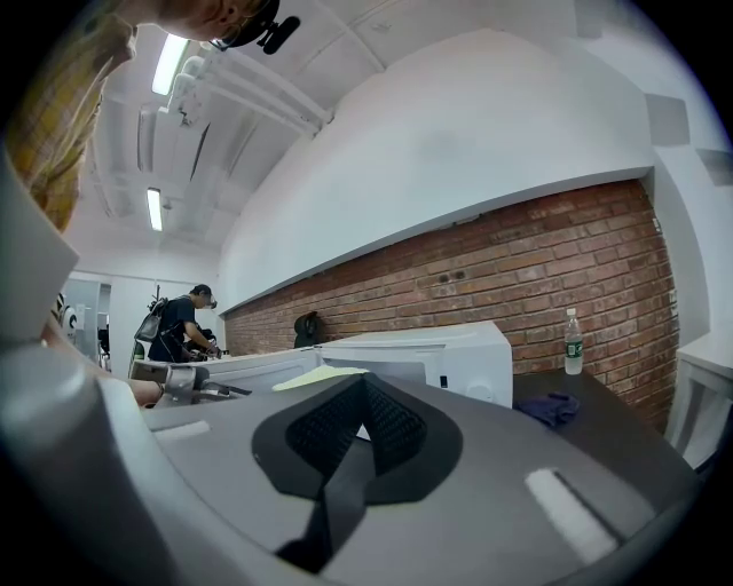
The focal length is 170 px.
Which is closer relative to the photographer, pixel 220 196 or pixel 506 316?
pixel 506 316

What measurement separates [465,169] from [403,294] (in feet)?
2.046

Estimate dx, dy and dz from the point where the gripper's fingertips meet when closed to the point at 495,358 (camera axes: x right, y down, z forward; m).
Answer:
(0.186, 0.043, 0.092)

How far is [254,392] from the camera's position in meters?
0.309

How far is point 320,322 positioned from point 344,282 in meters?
0.349

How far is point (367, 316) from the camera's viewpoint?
0.969 meters

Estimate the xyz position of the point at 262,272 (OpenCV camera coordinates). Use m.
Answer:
(-1.048, -0.168, 1.596)

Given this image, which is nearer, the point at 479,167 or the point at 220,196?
the point at 479,167

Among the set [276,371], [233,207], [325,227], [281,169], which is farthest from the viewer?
[233,207]

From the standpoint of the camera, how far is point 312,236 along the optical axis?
111.4 centimetres

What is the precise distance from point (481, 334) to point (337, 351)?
321 millimetres

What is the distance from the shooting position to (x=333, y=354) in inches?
16.41

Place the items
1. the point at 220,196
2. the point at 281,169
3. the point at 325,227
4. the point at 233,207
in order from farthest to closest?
the point at 233,207 > the point at 220,196 > the point at 281,169 > the point at 325,227

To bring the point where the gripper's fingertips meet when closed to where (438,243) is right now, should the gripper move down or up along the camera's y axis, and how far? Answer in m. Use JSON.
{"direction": "up", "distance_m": 0.269}

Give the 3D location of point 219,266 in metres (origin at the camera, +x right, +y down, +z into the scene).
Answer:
(-3.605, -0.575, 3.474)

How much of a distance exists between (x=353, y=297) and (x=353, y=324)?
0.545 feet

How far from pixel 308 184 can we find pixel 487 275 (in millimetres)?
1370

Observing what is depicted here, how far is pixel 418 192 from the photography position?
2.245 ft

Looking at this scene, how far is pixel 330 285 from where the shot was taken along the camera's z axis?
1.168 metres

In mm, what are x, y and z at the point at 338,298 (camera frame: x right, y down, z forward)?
(-183, 56, 1115)

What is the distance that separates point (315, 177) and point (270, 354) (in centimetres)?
131.0

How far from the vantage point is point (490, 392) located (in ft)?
0.635

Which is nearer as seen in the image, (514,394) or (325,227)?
(514,394)

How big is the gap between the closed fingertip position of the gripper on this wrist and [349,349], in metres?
0.295

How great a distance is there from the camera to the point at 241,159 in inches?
64.11

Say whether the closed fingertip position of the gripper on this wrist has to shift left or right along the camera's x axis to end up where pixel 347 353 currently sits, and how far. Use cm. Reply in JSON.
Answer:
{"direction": "left", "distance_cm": 3.7}

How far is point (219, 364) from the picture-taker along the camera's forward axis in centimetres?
26.7
